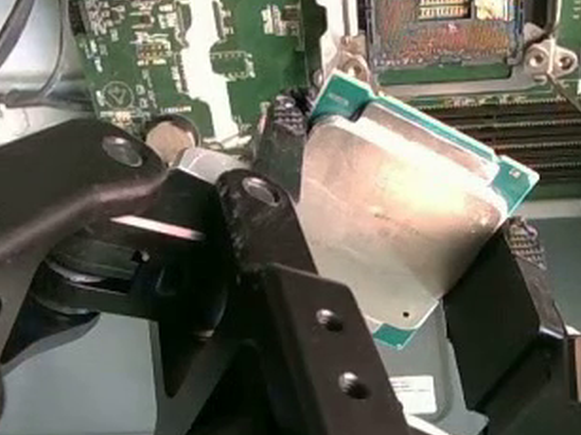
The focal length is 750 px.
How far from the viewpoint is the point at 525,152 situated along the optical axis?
0.31 m

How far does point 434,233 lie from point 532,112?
0.17m

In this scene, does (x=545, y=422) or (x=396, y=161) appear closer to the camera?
(x=545, y=422)

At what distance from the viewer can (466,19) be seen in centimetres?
27.9

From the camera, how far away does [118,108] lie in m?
0.32

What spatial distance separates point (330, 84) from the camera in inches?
5.57

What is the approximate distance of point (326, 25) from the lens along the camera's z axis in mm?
283

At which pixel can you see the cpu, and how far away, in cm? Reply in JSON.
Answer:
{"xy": [400, 220], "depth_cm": 14.4}

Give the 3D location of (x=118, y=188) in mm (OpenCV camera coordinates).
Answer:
(-23, -4, 103)

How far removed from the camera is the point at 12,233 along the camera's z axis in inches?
3.41

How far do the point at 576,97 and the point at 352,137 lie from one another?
190 mm

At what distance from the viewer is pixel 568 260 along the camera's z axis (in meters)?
0.29

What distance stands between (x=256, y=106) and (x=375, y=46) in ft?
0.18

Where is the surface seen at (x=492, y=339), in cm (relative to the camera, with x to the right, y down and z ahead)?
(3.6, 2.2, 13.1)

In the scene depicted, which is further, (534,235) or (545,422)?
(534,235)

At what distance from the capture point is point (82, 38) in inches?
11.79

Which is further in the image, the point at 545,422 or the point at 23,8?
the point at 23,8

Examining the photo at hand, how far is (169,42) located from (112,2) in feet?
0.08
